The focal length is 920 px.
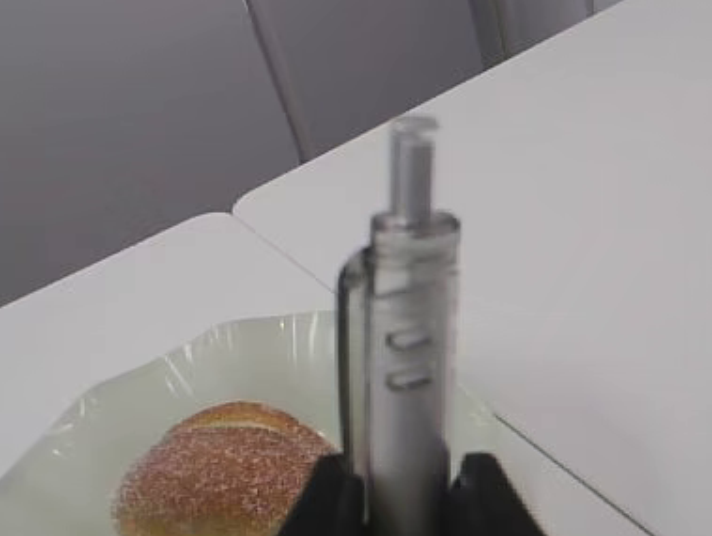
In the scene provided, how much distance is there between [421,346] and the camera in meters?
0.10

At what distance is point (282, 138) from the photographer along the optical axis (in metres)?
1.21

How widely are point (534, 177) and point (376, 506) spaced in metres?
0.55

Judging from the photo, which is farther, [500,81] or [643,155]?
[500,81]

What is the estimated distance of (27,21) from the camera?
3.438 ft

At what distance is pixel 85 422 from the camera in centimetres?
44.2

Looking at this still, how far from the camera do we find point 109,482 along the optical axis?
1.416 ft

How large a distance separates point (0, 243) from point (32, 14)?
26.9cm

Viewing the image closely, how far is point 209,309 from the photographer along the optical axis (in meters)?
0.61

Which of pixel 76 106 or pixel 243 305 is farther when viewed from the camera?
pixel 76 106

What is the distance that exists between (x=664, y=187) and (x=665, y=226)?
0.05 meters

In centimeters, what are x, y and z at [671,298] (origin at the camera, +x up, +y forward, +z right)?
(-1.6, 47.3, 16.5)

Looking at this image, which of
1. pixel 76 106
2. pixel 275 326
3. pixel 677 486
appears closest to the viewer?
pixel 677 486

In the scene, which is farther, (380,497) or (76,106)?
(76,106)

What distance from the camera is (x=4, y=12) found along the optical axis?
1035mm

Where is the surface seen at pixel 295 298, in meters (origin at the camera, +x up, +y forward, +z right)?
(-0.019, 0.590, -0.038)

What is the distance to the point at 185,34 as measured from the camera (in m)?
1.12

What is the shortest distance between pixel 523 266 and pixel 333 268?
13.2 centimetres

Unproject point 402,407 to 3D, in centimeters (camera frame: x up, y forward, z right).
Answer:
(-1.6, 10.5, 0.5)

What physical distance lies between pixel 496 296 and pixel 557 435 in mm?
128

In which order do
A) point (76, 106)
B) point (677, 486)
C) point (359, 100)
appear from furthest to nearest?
point (359, 100), point (76, 106), point (677, 486)

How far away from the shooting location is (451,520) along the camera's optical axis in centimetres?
10.2

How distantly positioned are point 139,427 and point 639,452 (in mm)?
233
